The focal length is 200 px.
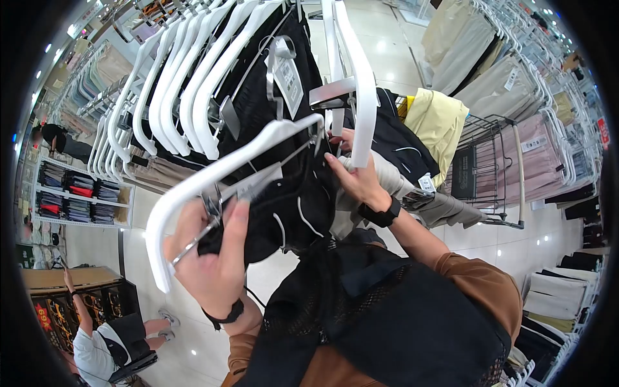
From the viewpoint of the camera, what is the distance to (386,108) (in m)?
0.755

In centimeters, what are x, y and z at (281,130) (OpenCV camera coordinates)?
(-3.5, -7.0, 20.8)

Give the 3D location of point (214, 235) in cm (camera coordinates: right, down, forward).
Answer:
(-7.9, 3.2, 14.2)

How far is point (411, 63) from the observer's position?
1791 mm

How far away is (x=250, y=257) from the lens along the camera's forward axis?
0.687ft

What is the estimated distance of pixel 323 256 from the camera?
0.407m

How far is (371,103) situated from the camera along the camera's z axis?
10.4 cm

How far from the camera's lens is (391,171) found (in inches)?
24.86

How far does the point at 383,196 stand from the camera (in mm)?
345

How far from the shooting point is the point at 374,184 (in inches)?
13.28

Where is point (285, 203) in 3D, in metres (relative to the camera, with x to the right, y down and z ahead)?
(-0.037, 0.011, 0.252)

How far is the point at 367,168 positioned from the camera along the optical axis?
1.065 feet
